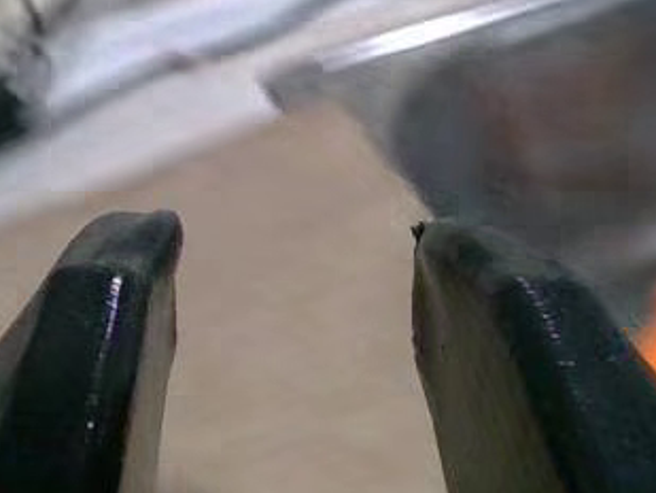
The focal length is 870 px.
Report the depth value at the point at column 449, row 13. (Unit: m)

0.479 meters

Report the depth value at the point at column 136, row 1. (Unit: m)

0.512 meters

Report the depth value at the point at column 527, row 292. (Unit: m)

0.077 meters

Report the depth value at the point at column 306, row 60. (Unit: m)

0.463 meters

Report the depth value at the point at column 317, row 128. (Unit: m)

0.385 meters

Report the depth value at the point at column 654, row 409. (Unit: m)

0.068 meters

